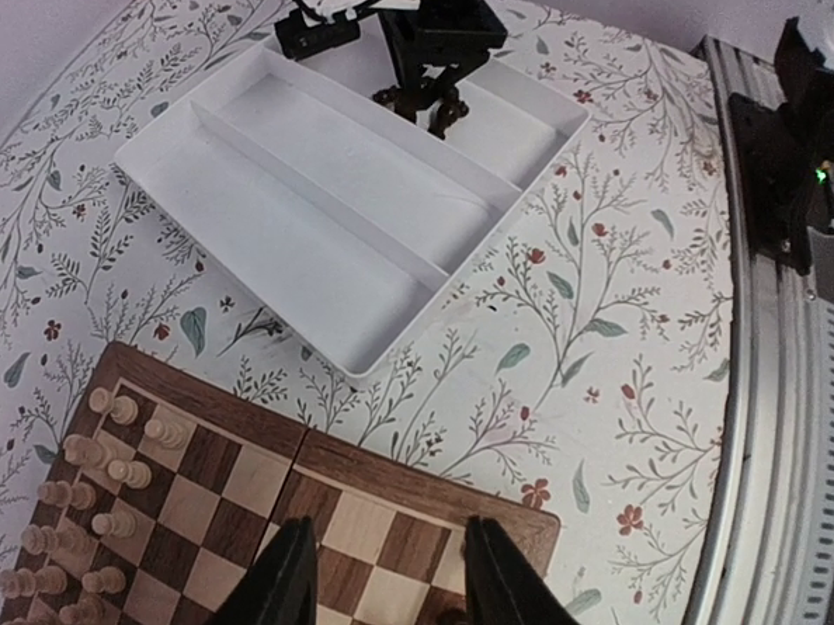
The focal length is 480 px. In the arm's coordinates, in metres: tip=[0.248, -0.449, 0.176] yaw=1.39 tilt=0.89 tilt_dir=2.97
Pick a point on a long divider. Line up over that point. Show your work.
Long divider: at (369, 232)
Spot straight below the gripper: (395, 522)
Error right in the image ≈ -0.015 m
Error up in the image ≈ 0.173 m
Image right, in the arm's axes = (cos(yaw), sin(yaw)) = (cos(1.39), sin(1.39)) = (0.180, 0.984)
Image up, in the arm's axes = (-sin(yaw), cos(yaw)) = (-0.984, 0.180)
Move = error right · image right + error up · image up = -0.015 · (0.180, 0.984) + 0.173 · (-0.984, 0.180) = (-0.173, 0.016) m
Goal = tip + move = (0.248, -0.449) + (-0.173, 0.016) = (0.075, -0.433) m
Length of the move = √((-0.173)² + 0.016²) = 0.174 m
Lined up before moving (within 0.02 m)? 0.174 ≥ 0.02, so no
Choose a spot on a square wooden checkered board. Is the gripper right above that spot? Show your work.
Square wooden checkered board: at (250, 469)
Spot straight below the gripper: (395, 522)
Error right in the image ≈ -0.077 m
Error up in the image ≈ 0.025 m
Image right, in the arm's axes = (cos(yaw), sin(yaw)) = (cos(1.39), sin(1.39)) = (0.180, 0.984)
Image up, in the arm's axes = (-sin(yaw), cos(yaw)) = (-0.984, 0.180)
Move = error right · image right + error up · image up = -0.077 · (0.180, 0.984) + 0.025 · (-0.984, 0.180) = (-0.038, -0.071) m
Goal = tip + move = (0.248, -0.449) + (-0.038, -0.071) = (0.210, -0.520) m
Length of the move = √((-0.038)² + (-0.071)²) = 0.081 m
Lined up (within 0.02 m)? 0.081 ≥ 0.02, so no
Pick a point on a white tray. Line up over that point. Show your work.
White tray: at (344, 214)
Spot straight below the gripper: (395, 522)
Error right in the image ≈ -0.032 m
Error up in the image ≈ 0.188 m
Image right, in the arm's axes = (cos(yaw), sin(yaw)) = (cos(1.39), sin(1.39)) = (0.180, 0.984)
Image up, in the arm's axes = (-sin(yaw), cos(yaw)) = (-0.984, 0.180)
Move = error right · image right + error up · image up = -0.032 · (0.180, 0.984) + 0.188 · (-0.984, 0.180) = (-0.191, 0.002) m
Goal = tip + move = (0.248, -0.449) + (-0.191, 0.002) = (0.057, -0.447) m
Length of the move = √((-0.191)² + 0.002²) = 0.191 m
Lined up before moving (within 0.02 m)? 0.191 ≥ 0.02, so no
